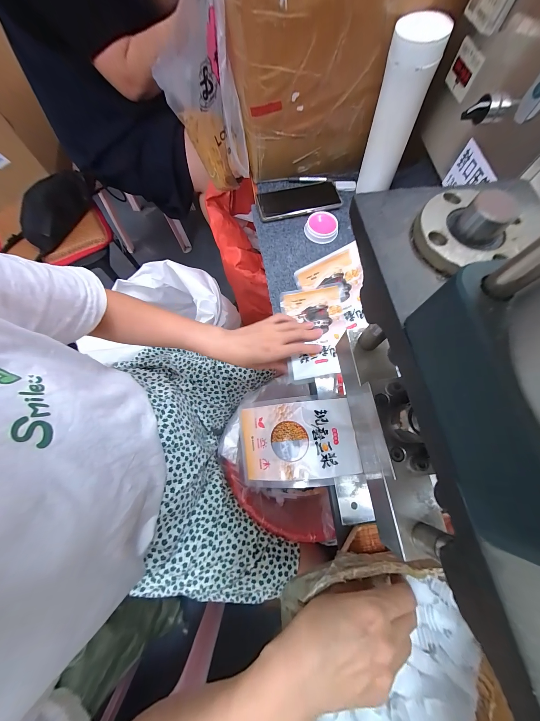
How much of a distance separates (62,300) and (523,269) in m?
0.330

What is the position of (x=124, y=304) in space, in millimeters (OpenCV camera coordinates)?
(-206, -79, 348)

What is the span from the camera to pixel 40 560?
0.173 meters

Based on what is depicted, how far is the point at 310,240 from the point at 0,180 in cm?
147.4

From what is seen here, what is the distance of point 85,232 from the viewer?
77.2 centimetres

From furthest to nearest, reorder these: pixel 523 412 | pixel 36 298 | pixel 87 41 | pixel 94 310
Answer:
1. pixel 87 41
2. pixel 94 310
3. pixel 36 298
4. pixel 523 412

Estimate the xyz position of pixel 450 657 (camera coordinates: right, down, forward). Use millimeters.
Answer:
(165, 272, 225)

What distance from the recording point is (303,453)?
302 mm

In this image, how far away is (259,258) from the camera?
66.7 centimetres

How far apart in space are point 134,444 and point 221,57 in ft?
1.867

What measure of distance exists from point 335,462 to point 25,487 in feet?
0.926

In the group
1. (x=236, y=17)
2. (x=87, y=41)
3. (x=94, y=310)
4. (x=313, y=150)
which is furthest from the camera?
(x=87, y=41)

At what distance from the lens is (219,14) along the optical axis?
13.27 inches

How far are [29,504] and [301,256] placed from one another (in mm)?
458

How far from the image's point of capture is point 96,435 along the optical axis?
0.230 metres

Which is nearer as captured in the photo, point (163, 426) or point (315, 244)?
point (163, 426)

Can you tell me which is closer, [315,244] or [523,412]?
[523,412]

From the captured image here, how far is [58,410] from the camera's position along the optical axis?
0.678 ft

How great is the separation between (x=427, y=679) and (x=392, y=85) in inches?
25.35

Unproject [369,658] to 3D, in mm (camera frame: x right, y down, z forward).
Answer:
(76, 230, 189)

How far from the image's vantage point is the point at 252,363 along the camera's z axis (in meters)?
0.373

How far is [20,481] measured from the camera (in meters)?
0.175

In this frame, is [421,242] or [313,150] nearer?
[421,242]
